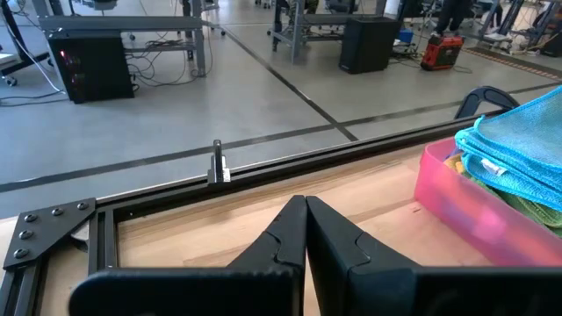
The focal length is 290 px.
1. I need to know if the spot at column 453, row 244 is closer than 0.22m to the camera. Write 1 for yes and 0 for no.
0
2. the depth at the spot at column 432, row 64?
3.54m
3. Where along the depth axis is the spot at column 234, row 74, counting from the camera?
2.94m
